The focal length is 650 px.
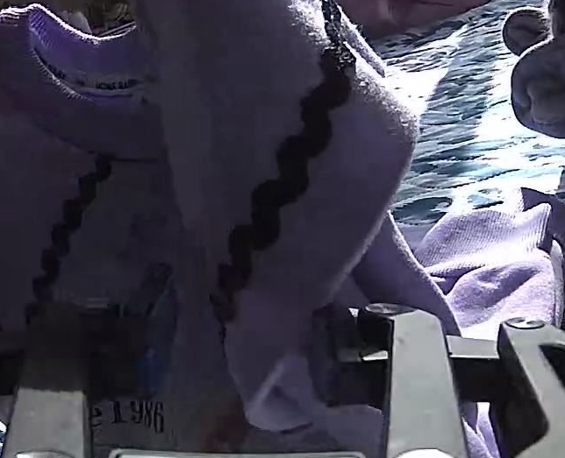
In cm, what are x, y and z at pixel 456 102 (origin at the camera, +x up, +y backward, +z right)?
(12.9, -66.2, 18.4)

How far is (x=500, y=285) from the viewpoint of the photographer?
27.2cm

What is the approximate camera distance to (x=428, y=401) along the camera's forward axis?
75 millimetres

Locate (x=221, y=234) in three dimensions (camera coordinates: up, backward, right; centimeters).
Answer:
(-0.1, -11.8, -1.1)

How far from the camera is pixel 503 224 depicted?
0.317m

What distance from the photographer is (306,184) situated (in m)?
0.119

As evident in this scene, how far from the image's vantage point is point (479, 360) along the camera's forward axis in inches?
3.47

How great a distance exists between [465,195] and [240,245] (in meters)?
0.345

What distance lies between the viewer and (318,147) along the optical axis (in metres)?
0.117

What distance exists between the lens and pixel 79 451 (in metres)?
0.065

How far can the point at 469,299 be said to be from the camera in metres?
0.275

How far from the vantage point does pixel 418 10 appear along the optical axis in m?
1.196

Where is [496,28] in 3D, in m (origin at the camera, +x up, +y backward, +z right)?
(0.301, -0.947, 0.337)
